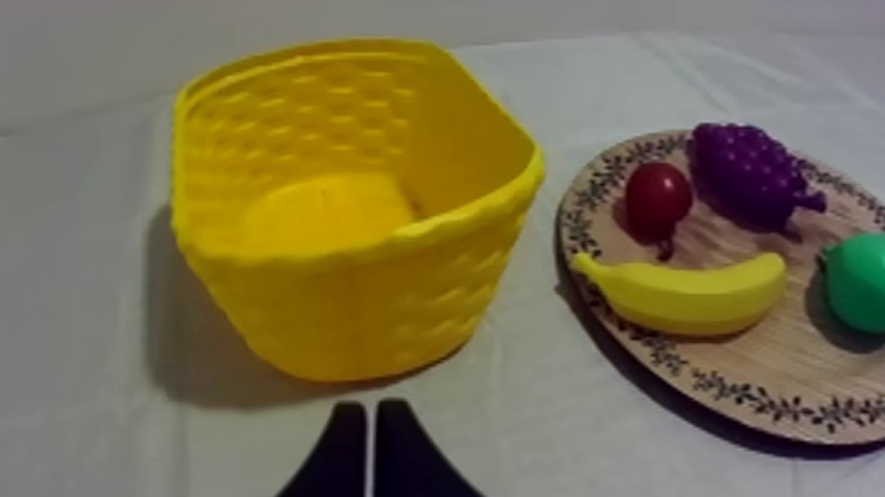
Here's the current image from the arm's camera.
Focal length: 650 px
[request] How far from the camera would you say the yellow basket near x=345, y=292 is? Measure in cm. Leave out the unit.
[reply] 29.7
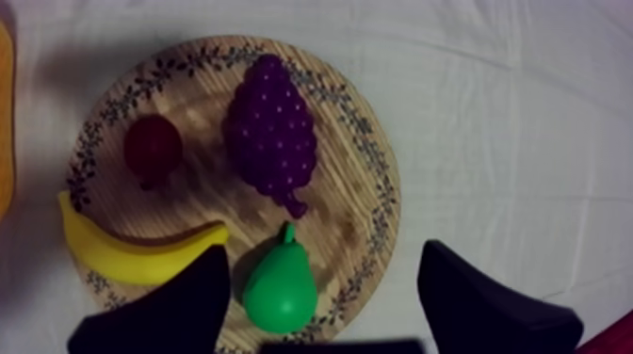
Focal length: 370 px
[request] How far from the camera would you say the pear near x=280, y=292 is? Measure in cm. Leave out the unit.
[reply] 29.2
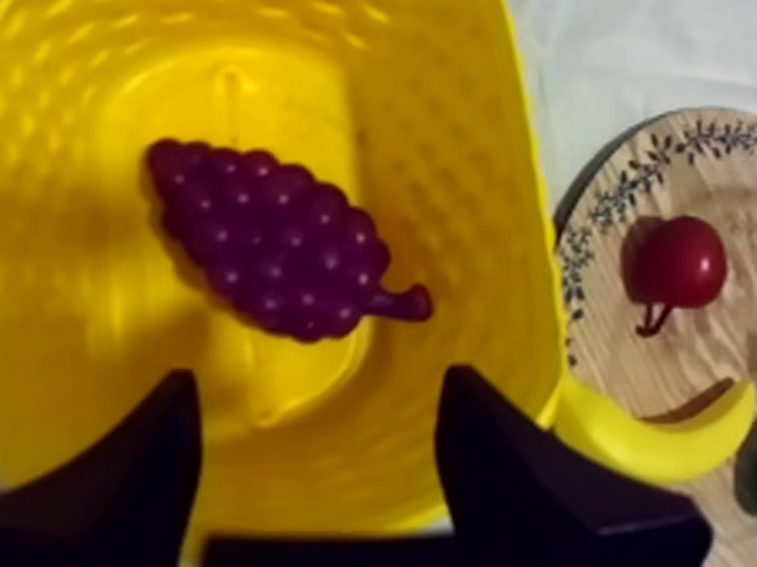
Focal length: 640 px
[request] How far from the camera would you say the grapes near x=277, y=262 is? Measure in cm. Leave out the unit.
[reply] 25.1
